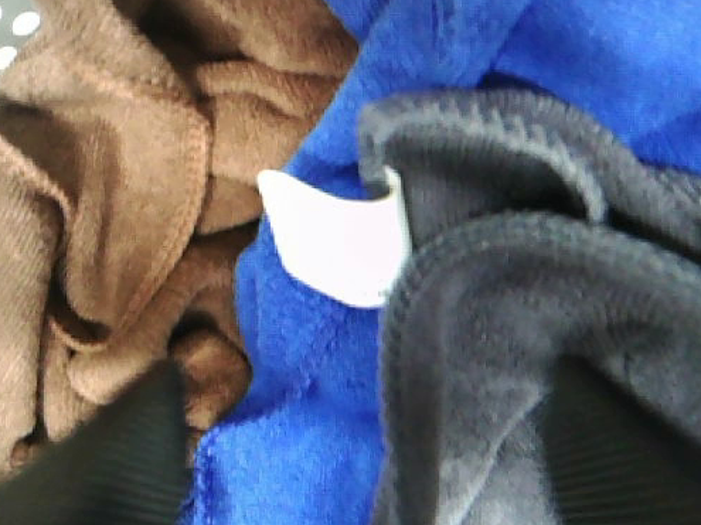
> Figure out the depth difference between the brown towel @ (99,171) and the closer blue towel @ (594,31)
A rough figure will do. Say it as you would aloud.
fifty-seven millimetres
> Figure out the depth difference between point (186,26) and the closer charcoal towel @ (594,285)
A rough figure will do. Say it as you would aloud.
twenty-six millimetres
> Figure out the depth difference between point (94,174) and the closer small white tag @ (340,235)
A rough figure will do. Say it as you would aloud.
forty-two millimetres
